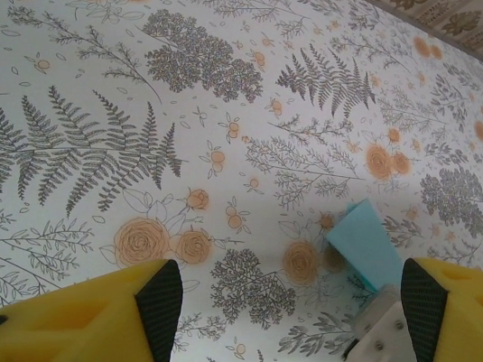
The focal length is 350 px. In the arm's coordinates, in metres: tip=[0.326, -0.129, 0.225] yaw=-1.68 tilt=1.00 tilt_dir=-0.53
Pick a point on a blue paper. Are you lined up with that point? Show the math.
Blue paper: at (360, 237)
Where the gripper would land if it went straight down: (136, 295)
Gap right in the picture ≈ 0.213 m
Gap up in the picture ≈ 0.057 m
Picture right, in the arm's axes = (cos(yaw), sin(yaw)) = (cos(-1.68), sin(-1.68)) = (-0.109, -0.994)
Picture up, in the arm's axes = (-sin(yaw), cos(yaw)) = (0.994, -0.109)
Move = gap right × picture right + gap up × picture up = 0.213 × (-0.109, -0.994) + 0.057 × (0.994, -0.109) = (0.033, -0.218) m
New position = tip + move = (0.326, -0.129) + (0.033, -0.218) = (0.359, -0.347) m
Length of the move = √(0.033² + (-0.218)²) = 0.220 m
Lined up (within 0.02 m)? 0.220 ≥ 0.02, so no
